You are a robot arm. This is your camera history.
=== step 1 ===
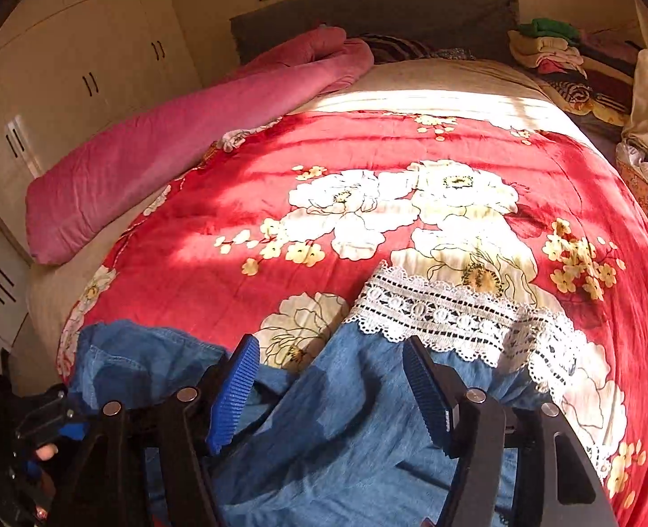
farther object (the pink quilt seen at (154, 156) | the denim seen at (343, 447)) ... The pink quilt
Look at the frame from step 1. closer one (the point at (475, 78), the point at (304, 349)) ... The point at (304, 349)
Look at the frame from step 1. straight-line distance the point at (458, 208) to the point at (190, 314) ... 12.7in
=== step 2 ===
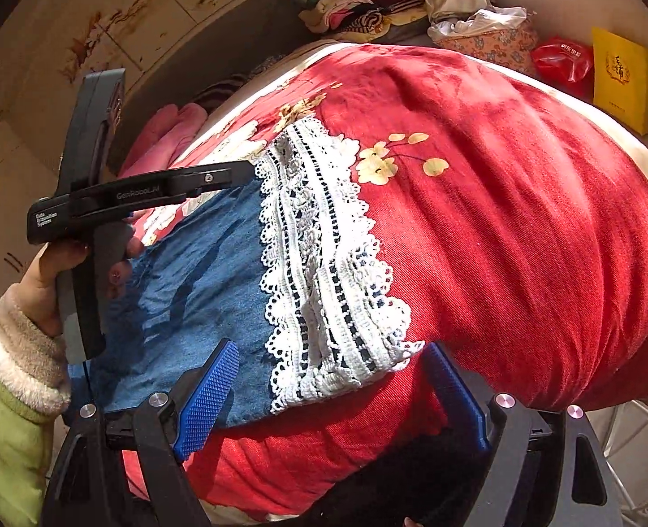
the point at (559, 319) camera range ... 3.3in
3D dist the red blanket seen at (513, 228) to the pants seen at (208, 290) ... 7.3in
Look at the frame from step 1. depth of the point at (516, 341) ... 6.3in
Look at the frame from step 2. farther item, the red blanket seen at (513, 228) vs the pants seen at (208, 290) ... The pants
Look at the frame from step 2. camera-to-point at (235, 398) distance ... 5.0in
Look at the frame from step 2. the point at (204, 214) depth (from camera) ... 9.4in
